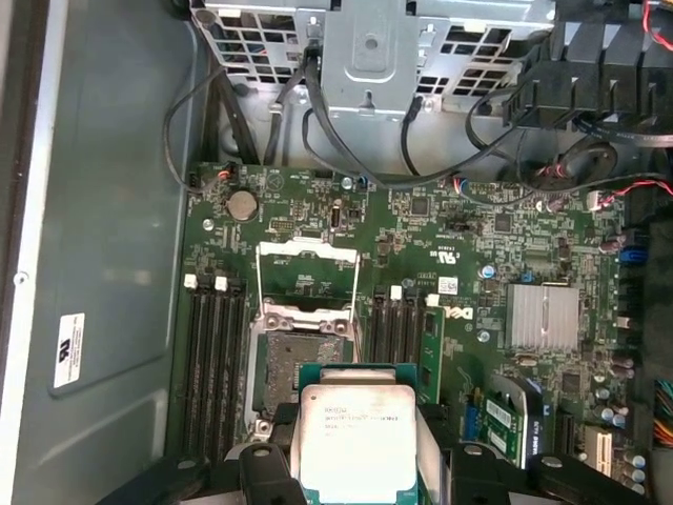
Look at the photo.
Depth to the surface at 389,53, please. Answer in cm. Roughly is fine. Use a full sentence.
From the viewpoint of this photo, the surface at 389,53 is 21 cm away.
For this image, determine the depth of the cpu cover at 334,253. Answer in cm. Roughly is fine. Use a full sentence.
The cpu cover at 334,253 appears at a camera distance of 29 cm.
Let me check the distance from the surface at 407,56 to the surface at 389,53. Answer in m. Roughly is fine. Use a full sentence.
The surface at 407,56 and the surface at 389,53 are 0.01 m apart.
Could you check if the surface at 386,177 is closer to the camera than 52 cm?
Yep.
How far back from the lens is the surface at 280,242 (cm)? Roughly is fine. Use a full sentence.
The z-distance from the camera to the surface at 280,242 is 29 cm.
